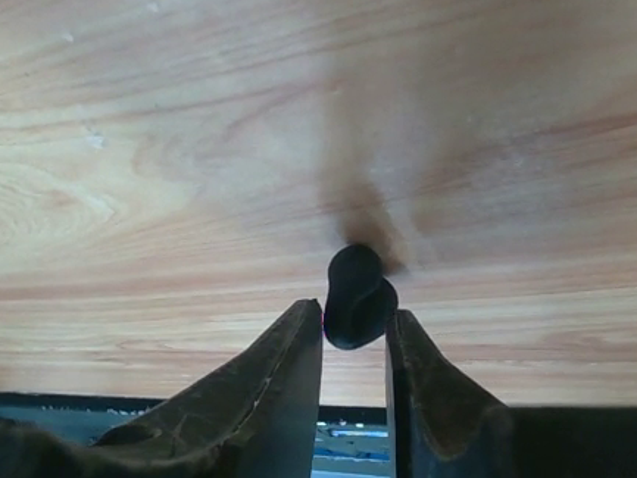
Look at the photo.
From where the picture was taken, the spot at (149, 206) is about 0.154m away.
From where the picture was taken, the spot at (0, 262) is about 0.209m away.
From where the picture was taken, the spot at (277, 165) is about 0.127m away.
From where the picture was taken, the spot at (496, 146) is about 0.108m away.
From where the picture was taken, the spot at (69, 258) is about 0.194m away.
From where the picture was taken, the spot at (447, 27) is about 0.087m away.
